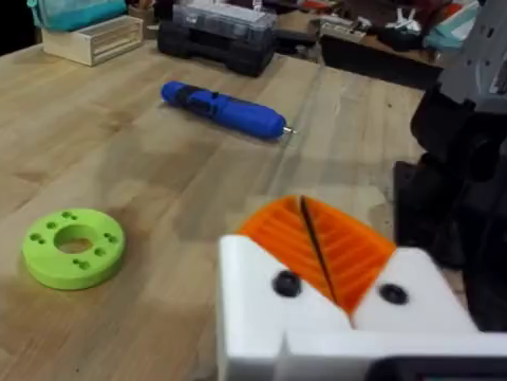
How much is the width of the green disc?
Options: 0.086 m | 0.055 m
0.086 m
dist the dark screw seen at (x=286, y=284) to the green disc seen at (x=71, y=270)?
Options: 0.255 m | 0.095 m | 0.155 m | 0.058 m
0.255 m
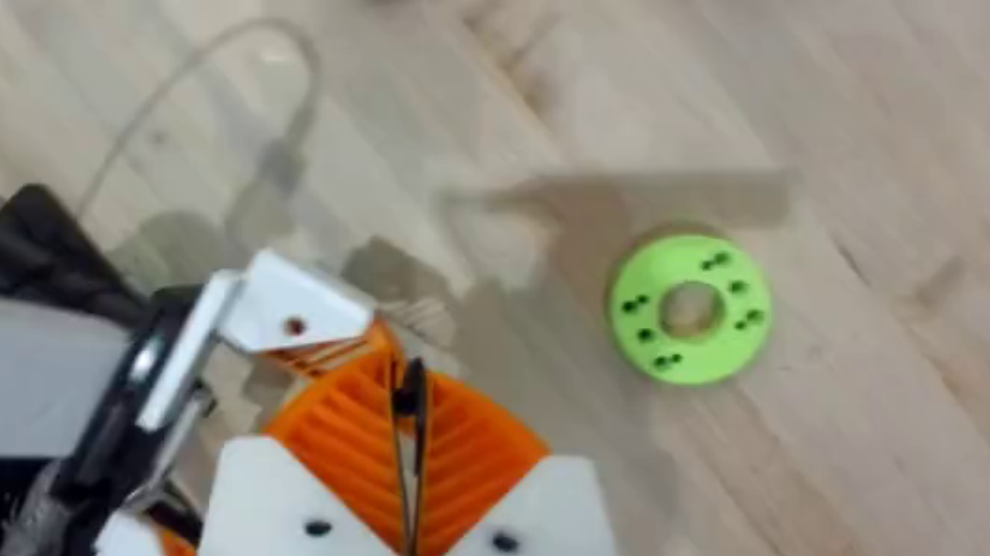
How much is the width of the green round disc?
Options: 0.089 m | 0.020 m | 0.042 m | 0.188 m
0.089 m
